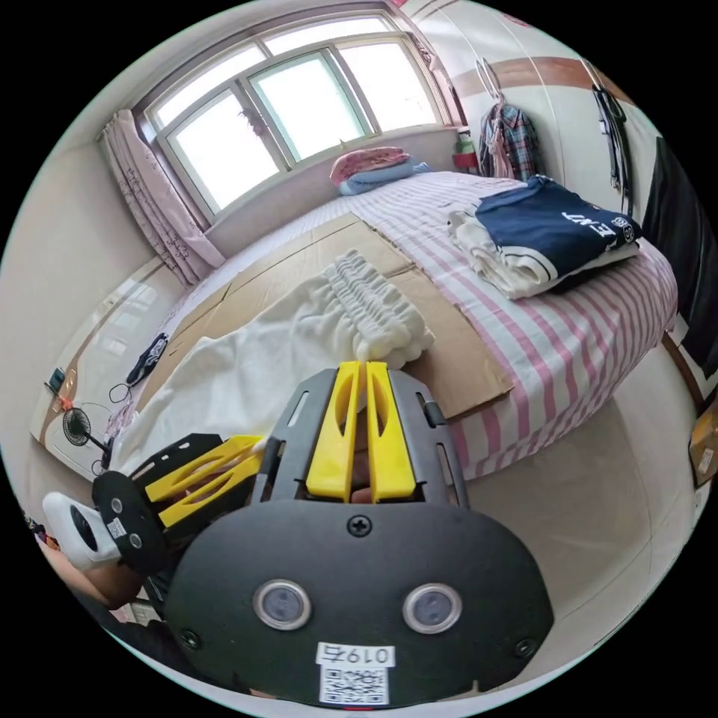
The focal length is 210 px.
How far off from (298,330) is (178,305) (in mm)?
3182

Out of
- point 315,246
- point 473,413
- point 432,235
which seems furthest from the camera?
point 315,246

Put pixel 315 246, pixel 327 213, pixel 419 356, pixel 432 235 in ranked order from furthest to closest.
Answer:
pixel 327 213 > pixel 315 246 > pixel 432 235 > pixel 419 356

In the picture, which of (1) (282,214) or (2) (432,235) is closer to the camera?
(2) (432,235)

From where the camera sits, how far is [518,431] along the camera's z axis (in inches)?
12.55

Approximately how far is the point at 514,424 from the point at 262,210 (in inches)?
151.33

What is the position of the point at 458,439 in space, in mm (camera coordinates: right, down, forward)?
(174, 128, 322)

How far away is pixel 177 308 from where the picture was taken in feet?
7.45

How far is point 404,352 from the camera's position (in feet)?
1.17

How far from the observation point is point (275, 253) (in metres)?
1.44

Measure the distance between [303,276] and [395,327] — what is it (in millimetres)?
692

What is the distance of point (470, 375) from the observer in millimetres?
337

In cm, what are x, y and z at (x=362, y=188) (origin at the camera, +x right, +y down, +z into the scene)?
(6.8, -211.5, 202.6)

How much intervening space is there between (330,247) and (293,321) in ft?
2.09

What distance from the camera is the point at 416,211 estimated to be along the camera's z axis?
3.327 ft

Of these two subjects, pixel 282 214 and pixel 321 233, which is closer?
pixel 321 233

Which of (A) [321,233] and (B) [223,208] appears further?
(B) [223,208]

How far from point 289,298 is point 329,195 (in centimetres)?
314.6

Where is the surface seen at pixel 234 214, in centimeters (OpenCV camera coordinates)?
(-195.1, -238.6, 252.8)

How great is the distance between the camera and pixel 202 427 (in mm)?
512

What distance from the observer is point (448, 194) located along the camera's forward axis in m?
1.06

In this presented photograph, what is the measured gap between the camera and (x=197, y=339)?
1.03 m

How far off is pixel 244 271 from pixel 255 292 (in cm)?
74.0
